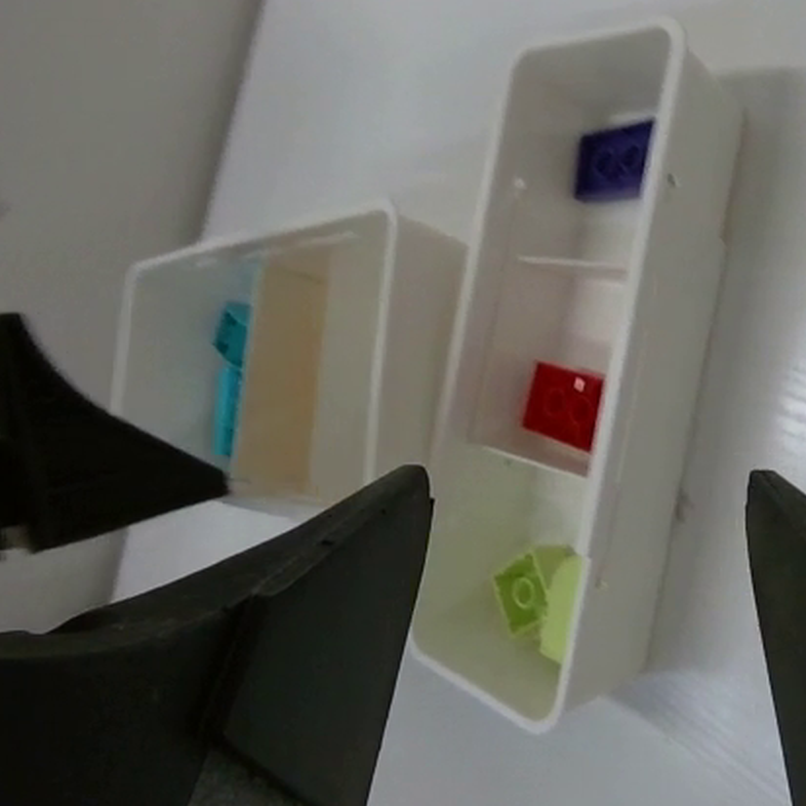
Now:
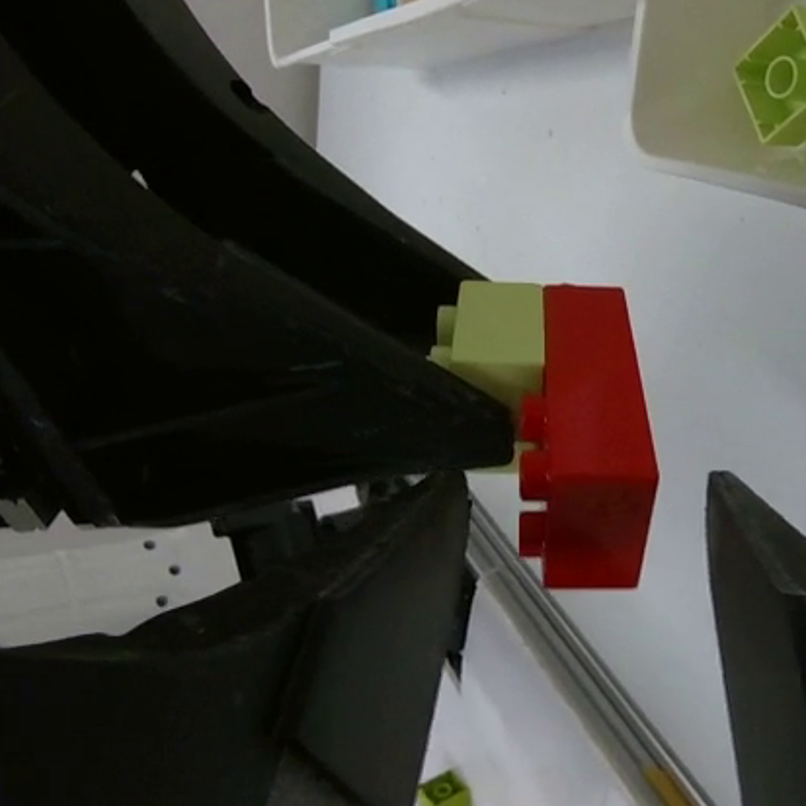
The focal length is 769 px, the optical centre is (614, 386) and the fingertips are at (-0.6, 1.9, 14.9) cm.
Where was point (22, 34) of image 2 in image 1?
out of view
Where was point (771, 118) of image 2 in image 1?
[517, 620]
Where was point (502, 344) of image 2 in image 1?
out of view
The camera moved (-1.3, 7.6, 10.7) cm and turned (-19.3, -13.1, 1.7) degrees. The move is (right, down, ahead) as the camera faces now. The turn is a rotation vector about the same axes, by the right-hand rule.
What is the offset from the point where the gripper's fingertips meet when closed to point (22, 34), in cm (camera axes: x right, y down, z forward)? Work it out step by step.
Match in image 1: out of view, so can't triangulate
Depth by eye ~ 13.8 cm
Right of the camera ~ -10.8 cm
Down from the camera ~ -6.4 cm
From the fingertips = (right, down, depth) - fingertips = (-10.8, -6.4, 13.8) - (-0.6, 1.9, 14.9) = (-10.2, -8.3, -1.1) cm
If I closed now, would that point be between the fingertips? no
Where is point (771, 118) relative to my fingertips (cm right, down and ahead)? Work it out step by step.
Match in image 1: (517, 620)
Lens distortion: small
Corrected for the turn = (517, 620) rotated by (19.3, 13.1, -1.7) degrees = (699, 353)
Disparity in y = 353 - 118 = 235 px
Pixels from centre = 353 - 386 = -33 px
Depth = (focal length * move down - pixels from centre * move ahead) / disparity = (769 * 7.6 - (-33) * 10.7) / 235 = (5844.4 - (-353.1)) / 235 = 6197.5 / 235 = 26.4 cm
Right of the camera = (x - centre x) * depth / focal length = (771 - 614) * 26.4 / 769 = 5.4 cm
Down from the camera = (y - centre y) * depth / focal length = (118 - 386) * 26.4 / 769 = -9.2 cm
From the fingertips = (right, down, depth) - fingertips = (5.4, -9.2, 26.4) - (-0.6, 1.9, 14.9) = (6.0, -11.1, 11.5) cm
If I closed now, would that point be between the fingertips? no
